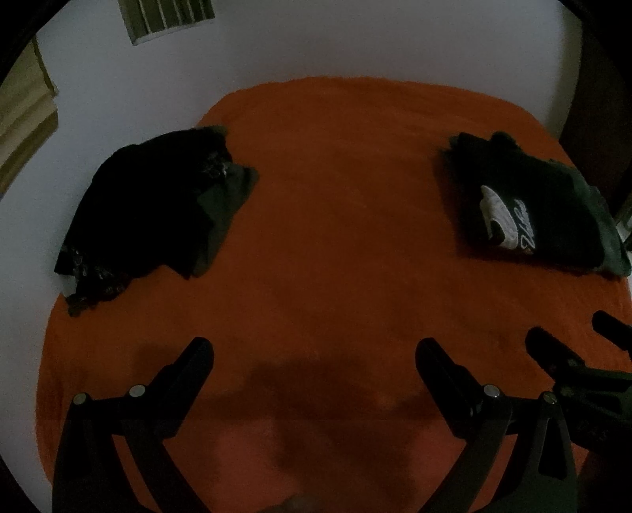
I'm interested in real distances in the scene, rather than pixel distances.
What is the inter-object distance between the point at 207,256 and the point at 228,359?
149 mm

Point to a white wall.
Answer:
(336, 40)

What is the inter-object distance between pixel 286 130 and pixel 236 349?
1.606 ft

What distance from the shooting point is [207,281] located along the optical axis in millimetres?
314

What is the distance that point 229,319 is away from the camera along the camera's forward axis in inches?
11.08

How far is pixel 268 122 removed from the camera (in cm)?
55.0

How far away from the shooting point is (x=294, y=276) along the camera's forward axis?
0.995 feet

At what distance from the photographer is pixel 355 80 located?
2.139 ft

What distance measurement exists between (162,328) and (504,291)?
470 millimetres

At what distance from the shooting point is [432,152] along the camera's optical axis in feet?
1.341

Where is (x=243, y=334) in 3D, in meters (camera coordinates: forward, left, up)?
(0.270, 0.085, -0.081)

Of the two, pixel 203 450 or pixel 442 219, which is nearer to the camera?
pixel 203 450

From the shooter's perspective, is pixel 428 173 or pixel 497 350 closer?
pixel 497 350

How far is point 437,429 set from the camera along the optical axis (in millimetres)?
184

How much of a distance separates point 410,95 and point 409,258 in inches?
23.48

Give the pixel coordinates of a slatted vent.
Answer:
(170, 15)

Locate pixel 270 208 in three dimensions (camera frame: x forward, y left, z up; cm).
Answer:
(37.3, 7.1, 9.0)

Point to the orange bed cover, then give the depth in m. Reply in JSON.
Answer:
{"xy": [336, 245], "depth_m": 0.320}

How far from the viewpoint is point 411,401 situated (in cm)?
20.7
